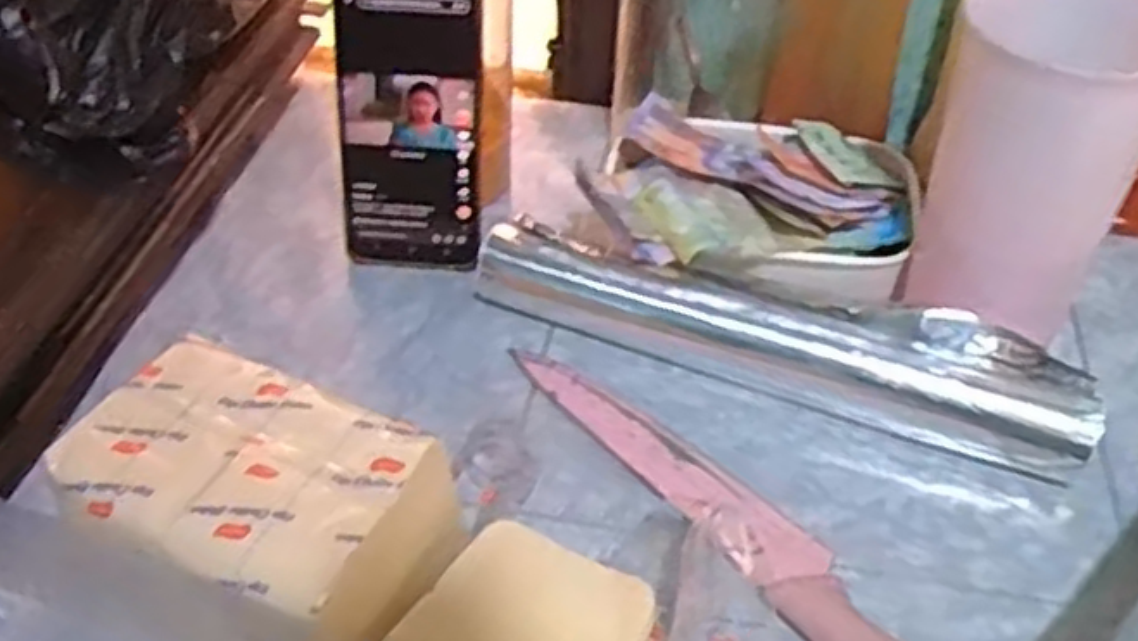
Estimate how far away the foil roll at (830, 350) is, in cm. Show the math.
Edge pixels: (485, 243), (1105, 430)
Real span ≈ 32.4 cm
Span in pixels = √((1105 - 485)² + (430 - 243)²) = 648 px
Focal length ≈ 1070 px
Depth = focal length × real span / span in pixels = 1070 × 32.4 / 648 = 53.5 cm
